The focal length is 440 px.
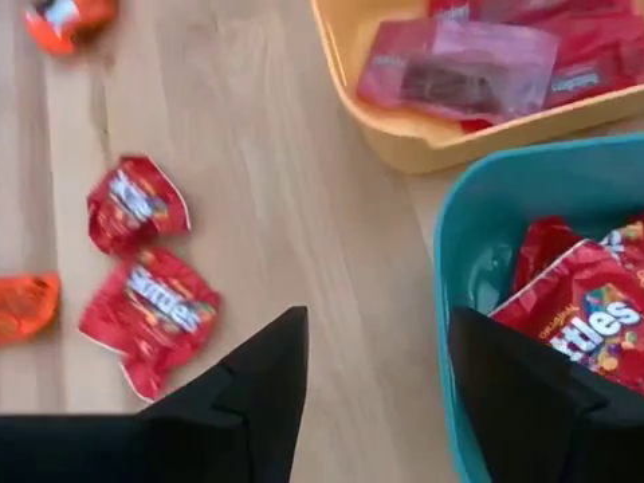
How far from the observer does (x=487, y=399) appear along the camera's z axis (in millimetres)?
83

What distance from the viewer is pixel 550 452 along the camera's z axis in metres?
0.06

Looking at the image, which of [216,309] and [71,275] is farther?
[71,275]

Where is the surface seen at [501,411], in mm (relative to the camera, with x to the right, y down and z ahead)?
(33, 31, 77)

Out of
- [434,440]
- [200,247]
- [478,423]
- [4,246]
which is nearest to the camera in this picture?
[478,423]

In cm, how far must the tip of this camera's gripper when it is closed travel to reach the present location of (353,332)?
14.0

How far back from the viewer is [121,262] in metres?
0.28

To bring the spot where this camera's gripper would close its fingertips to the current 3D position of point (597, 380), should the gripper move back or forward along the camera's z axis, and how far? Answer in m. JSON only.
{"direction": "back", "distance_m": 0.042}

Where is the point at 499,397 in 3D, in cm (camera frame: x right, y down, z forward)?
(3.3, 2.9, 7.8)

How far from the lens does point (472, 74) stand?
255 millimetres

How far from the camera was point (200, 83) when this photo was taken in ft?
1.03

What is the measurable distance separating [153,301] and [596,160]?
0.24m

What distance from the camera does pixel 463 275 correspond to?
22.5 cm

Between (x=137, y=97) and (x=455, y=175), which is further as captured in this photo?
(x=137, y=97)

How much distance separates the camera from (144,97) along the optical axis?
0.32 m

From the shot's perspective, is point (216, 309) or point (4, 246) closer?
point (216, 309)

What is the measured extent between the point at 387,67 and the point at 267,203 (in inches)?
4.50

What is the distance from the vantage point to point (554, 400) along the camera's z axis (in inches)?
2.44

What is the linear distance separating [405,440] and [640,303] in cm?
12.9

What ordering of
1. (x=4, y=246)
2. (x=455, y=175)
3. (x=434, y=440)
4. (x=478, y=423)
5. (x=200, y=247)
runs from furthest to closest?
1. (x=4, y=246)
2. (x=200, y=247)
3. (x=455, y=175)
4. (x=434, y=440)
5. (x=478, y=423)

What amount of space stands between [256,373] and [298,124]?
0.24 meters

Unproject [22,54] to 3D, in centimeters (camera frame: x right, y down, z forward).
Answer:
(-24.1, -15.0, 35.7)

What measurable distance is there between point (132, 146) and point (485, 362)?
0.29 metres

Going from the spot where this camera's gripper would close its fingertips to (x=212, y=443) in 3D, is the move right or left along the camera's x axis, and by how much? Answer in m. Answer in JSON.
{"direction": "left", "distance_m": 0.026}

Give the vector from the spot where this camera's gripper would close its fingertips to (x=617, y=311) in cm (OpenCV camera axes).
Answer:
(10.5, 0.9, 6.2)

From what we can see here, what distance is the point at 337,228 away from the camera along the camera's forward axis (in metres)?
0.26

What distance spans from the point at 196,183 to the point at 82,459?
0.27 metres
